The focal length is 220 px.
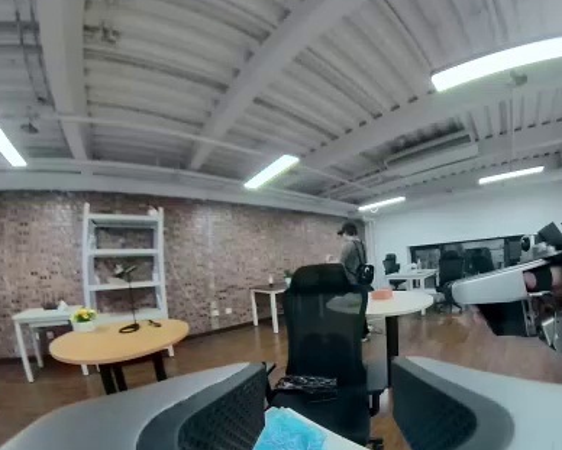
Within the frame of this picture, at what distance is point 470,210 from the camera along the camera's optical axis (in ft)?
13.01

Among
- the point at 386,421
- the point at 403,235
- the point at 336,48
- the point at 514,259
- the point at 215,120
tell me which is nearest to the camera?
the point at 386,421

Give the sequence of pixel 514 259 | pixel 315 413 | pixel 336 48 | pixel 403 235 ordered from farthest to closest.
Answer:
pixel 403 235 → pixel 514 259 → pixel 336 48 → pixel 315 413

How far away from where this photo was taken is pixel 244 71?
1.89 meters

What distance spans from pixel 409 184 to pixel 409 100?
2.97 meters

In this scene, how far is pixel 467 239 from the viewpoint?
12.957 ft

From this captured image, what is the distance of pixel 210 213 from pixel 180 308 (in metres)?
1.70

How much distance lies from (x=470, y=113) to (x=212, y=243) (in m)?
4.53

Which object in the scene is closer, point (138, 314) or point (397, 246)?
point (138, 314)

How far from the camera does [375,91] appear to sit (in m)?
2.15

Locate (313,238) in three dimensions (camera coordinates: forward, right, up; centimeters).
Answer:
(532.2, 79.1, -31.4)

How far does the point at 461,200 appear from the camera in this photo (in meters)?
4.14

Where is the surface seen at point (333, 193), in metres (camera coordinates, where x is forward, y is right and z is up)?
(5.169, 1.254, 0.789)

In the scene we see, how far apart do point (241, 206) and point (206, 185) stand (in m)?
0.78

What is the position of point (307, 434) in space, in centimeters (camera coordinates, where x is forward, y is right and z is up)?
(36.7, 3.9, -47.7)

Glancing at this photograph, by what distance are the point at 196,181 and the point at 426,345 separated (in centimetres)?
417.4

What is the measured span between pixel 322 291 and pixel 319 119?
235.8cm

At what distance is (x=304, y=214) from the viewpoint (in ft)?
17.38

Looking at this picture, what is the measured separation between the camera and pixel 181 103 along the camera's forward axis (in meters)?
2.33

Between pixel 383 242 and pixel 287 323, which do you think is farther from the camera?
pixel 383 242

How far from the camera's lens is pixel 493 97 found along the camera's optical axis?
4.693 ft

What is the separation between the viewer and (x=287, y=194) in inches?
178.57

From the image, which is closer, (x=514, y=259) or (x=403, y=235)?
(x=514, y=259)
